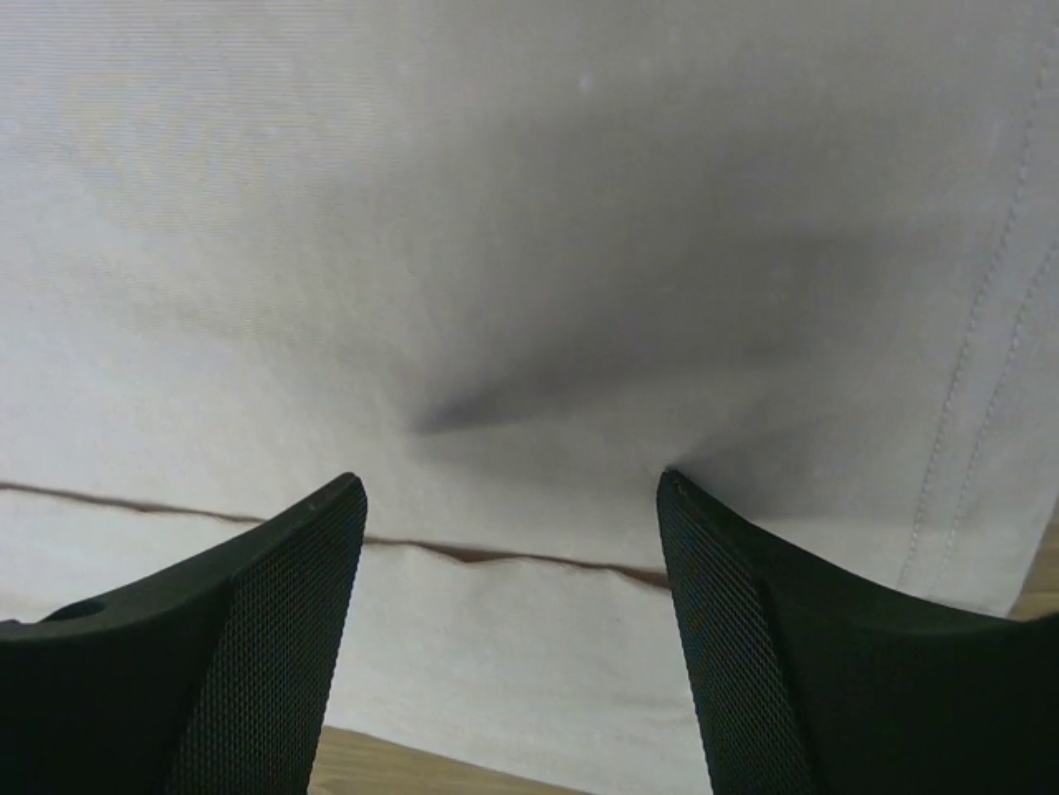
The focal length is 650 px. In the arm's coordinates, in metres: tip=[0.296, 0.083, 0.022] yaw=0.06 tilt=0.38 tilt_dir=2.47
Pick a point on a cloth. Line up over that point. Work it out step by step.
Cloth: pixel (508, 257)
Going straight down, the gripper lands at: (520, 459)
Gap right in the image ~ -0.001 m
Gap up in the image ~ 0.052 m
Image right, in the arm's axes = (cos(yaw), sin(yaw)) = (cos(0.06), sin(0.06)) = (0.998, 0.060)
Image up, in the arm's axes = (-sin(yaw), cos(yaw)) = (-0.060, 0.998)
Move = gap right * image right + gap up * image up = -0.001 * (0.998, 0.060) + 0.052 * (-0.060, 0.998) = (-0.004, 0.052) m
Target = tip + move = (0.296, 0.083) + (-0.004, 0.052) = (0.292, 0.135) m
Distance to move = sqrt((-0.004)**2 + 0.052**2) = 0.052 m
Already lined up (within 0.02 m)? 0.052 >= 0.02, so no
